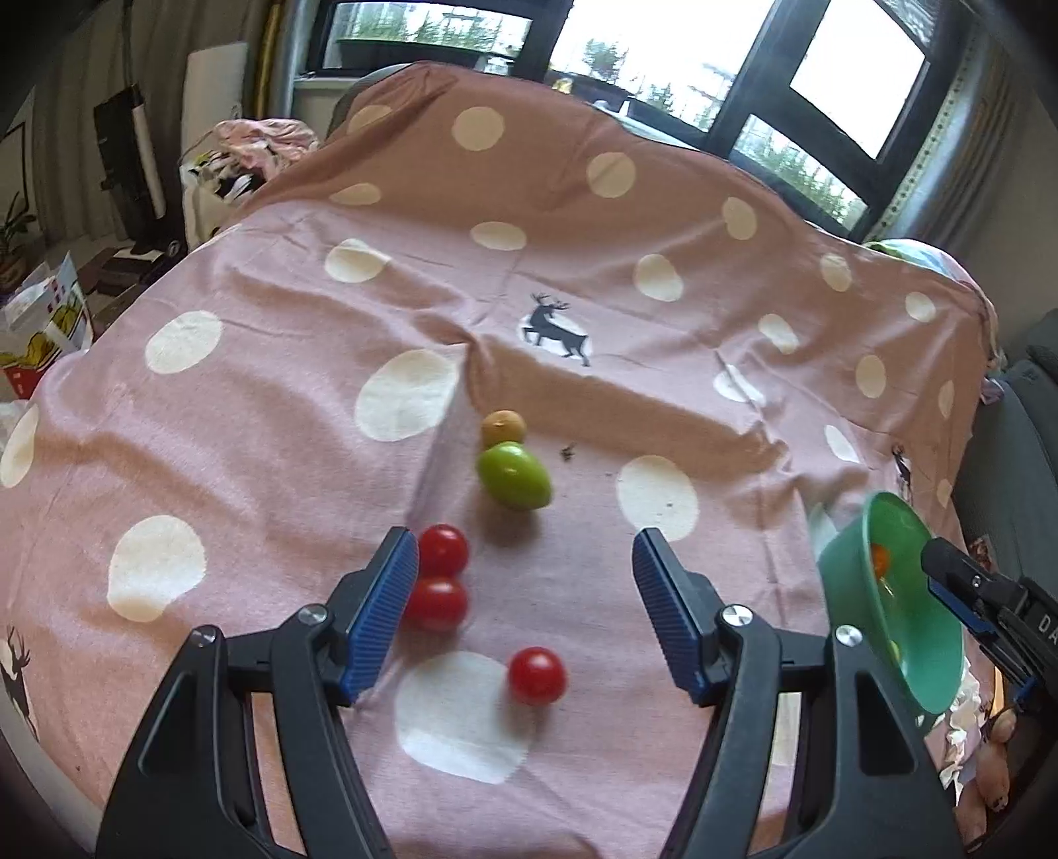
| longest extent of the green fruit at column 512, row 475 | 45 millimeters |
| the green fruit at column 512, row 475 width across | 32 millimeters |
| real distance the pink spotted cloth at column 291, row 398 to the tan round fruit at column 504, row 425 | 138 millimeters |
